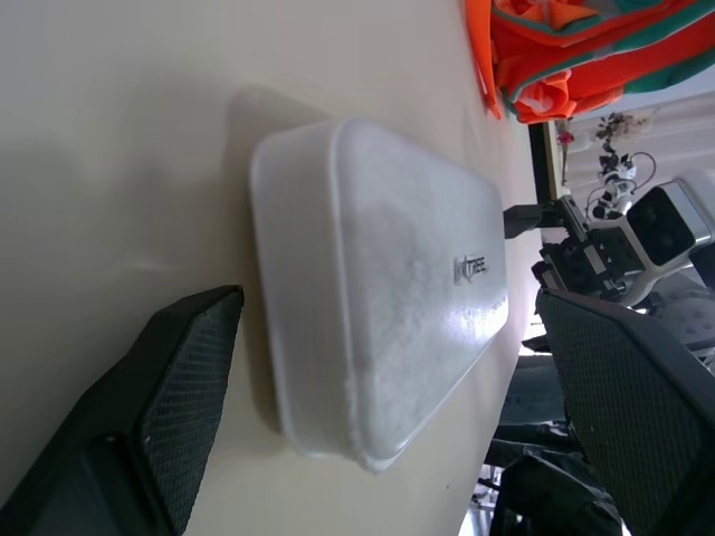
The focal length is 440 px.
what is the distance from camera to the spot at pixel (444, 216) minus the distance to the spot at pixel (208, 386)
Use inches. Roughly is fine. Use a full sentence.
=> The extra depth of the spot at pixel (444, 216) over the spot at pixel (208, 386) is 2 in.
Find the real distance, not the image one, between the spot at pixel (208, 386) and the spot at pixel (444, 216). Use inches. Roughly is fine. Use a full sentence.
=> The straight-line distance between the spot at pixel (208, 386) and the spot at pixel (444, 216) is 3 in.
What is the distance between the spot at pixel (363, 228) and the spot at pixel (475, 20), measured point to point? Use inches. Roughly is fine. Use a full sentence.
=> A straight line from the spot at pixel (363, 228) to the spot at pixel (475, 20) would be 13 in long.
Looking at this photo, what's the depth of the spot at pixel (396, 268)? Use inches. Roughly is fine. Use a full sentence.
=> The spot at pixel (396, 268) appears at a camera distance of 4 in.
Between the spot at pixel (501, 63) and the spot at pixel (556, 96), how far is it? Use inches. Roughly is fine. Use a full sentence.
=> Between the spot at pixel (556, 96) and the spot at pixel (501, 63), the distance is 3 in.
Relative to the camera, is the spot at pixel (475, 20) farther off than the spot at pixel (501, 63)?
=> No.
